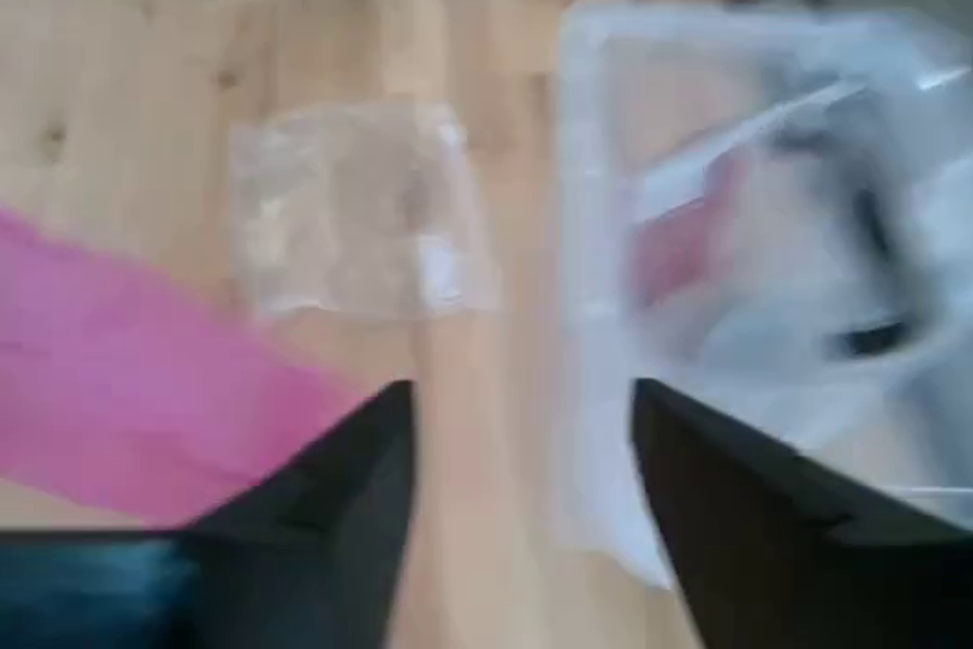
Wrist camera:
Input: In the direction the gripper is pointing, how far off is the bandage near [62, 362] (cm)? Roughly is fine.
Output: Approximately 20 cm.
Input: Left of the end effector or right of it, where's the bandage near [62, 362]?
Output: Confirmed: left.
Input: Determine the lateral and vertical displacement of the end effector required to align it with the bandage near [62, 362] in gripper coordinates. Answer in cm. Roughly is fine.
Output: Move the gripper 23 cm to the left and 8 cm down.
